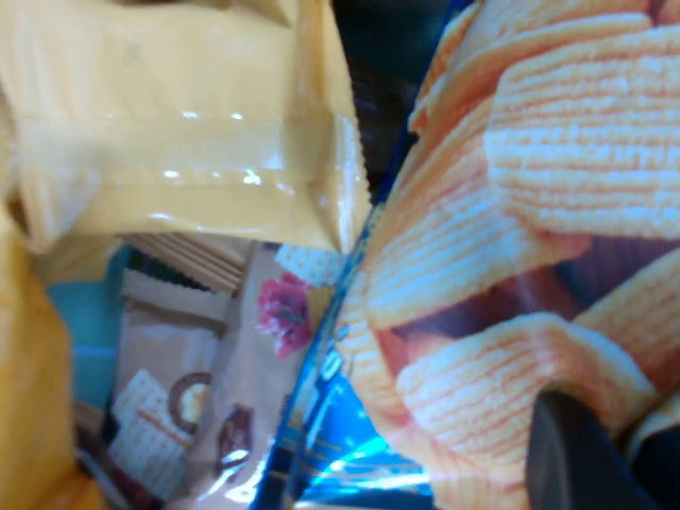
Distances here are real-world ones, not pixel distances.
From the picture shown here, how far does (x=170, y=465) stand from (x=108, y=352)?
0.134 ft

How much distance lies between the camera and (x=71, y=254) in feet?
0.598

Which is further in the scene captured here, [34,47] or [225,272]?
[225,272]

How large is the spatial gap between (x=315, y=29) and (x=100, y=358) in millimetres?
121

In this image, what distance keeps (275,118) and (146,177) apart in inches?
1.47

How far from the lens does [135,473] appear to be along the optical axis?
205 mm

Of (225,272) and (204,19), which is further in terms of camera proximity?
(225,272)

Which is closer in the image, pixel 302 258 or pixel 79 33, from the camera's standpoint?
pixel 79 33

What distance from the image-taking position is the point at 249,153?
0.168 metres

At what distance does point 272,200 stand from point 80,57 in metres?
0.058

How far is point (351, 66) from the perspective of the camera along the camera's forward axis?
0.196 meters

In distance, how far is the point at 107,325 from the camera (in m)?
0.206

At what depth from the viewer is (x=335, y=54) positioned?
0.160 metres

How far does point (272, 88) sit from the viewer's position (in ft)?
0.539

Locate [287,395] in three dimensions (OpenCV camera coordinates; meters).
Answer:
(-0.015, 0.037, 0.187)

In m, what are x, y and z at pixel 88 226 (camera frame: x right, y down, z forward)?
(-0.066, -0.011, 0.172)

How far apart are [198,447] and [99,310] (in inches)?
2.08

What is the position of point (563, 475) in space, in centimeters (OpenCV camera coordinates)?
(3.1, 2.9, 9.0)

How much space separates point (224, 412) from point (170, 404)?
2.2cm

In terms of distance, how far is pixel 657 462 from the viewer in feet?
0.329

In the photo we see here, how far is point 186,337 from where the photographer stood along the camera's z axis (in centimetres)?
20.4
